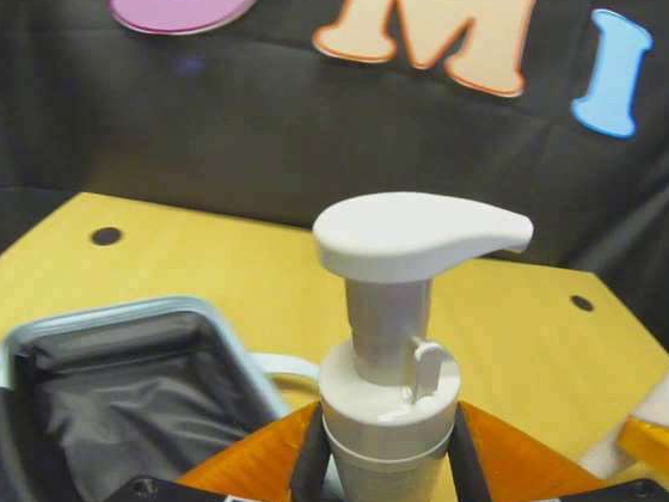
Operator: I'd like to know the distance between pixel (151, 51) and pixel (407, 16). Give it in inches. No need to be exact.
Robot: The distance of pixel (151, 51) from pixel (407, 16) is about 16 inches.
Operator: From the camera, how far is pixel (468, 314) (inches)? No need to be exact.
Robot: The camera sees pixel (468, 314) at a depth of 21 inches.
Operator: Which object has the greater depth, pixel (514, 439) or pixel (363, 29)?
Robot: In terms of distance to the camera, between pixel (514, 439) and pixel (363, 29) the larger belongs to pixel (363, 29).
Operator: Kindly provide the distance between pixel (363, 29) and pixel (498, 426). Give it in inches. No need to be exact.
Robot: Between pixel (363, 29) and pixel (498, 426), the distance is 22 inches.
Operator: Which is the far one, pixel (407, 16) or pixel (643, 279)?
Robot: Comparing pixel (643, 279) and pixel (407, 16), the more distant object is pixel (643, 279).
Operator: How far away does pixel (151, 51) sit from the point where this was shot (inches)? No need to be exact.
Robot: The distance from the camera to pixel (151, 51) comes out to 19 inches.
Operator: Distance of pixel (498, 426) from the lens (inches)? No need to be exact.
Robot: Along the camera's viewing axis, pixel (498, 426) is 4 inches out.
